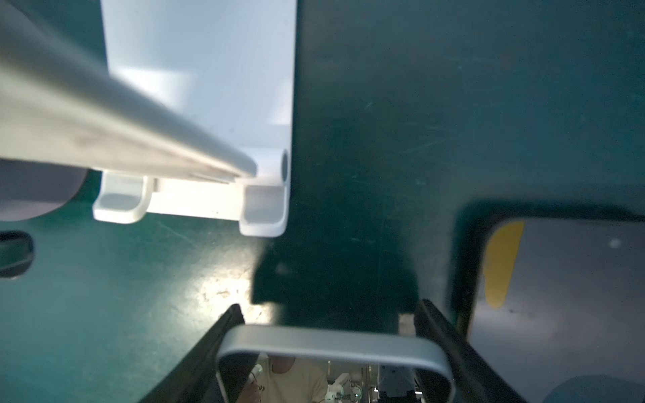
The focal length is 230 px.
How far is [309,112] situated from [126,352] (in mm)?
144

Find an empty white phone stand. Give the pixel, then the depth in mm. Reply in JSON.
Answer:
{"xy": [209, 104], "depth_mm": 85}

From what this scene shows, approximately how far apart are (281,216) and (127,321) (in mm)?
102

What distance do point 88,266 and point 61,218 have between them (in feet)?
0.076

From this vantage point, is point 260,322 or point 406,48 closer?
point 406,48

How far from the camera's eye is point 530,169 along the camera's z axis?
0.280 feet

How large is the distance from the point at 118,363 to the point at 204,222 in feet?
0.295

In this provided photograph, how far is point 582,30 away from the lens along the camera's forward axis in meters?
0.076

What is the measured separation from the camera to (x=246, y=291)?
0.338 feet

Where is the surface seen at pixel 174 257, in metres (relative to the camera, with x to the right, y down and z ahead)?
(-0.068, 0.030, 0.102)

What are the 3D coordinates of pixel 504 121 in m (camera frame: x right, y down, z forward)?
(0.066, -0.022, 0.083)

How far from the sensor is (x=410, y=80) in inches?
3.23

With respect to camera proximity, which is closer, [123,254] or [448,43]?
[448,43]

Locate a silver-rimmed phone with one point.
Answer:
(332, 345)

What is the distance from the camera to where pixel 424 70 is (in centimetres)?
8.1

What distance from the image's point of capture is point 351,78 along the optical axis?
0.083 m

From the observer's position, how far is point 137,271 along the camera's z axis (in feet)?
0.344

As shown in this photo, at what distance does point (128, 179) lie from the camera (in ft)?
0.269
